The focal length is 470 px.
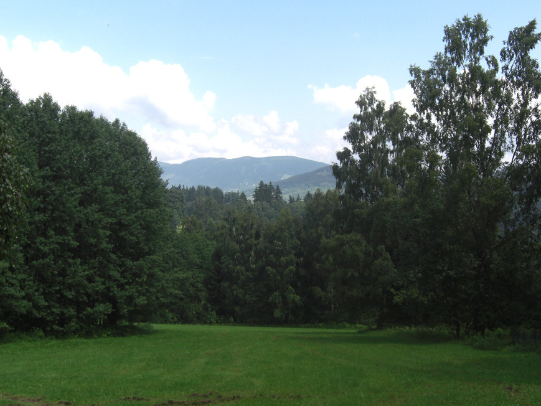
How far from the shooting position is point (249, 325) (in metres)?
75.9

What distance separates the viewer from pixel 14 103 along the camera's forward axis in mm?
35901

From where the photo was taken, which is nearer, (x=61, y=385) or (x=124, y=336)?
(x=61, y=385)

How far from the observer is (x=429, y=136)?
40958mm

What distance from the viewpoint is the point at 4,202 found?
1081 centimetres

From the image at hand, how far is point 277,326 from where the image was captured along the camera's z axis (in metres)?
73.4

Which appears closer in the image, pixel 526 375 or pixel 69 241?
pixel 526 375

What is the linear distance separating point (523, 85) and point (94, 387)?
3569 cm

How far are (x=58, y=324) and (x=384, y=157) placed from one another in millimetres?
34880

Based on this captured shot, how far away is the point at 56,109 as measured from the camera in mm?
38939

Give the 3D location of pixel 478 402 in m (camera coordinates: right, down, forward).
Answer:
(5.90, 5.66, 13.18)

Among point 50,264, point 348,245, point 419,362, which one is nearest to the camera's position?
point 419,362

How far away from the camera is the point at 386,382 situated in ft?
56.8

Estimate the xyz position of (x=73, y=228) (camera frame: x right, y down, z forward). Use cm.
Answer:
(-1574, 202, 3767)

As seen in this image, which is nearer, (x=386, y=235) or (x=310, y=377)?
(x=310, y=377)

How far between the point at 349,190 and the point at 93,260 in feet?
89.8

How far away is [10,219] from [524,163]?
31549 mm

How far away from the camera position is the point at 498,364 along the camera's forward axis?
20953 millimetres

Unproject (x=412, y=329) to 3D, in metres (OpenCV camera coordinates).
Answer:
(12.79, 11.41, 41.92)

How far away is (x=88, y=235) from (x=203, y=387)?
2486cm

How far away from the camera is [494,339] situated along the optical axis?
28.8 m

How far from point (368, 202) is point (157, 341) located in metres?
26.8

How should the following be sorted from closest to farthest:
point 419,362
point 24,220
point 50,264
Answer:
point 24,220
point 419,362
point 50,264
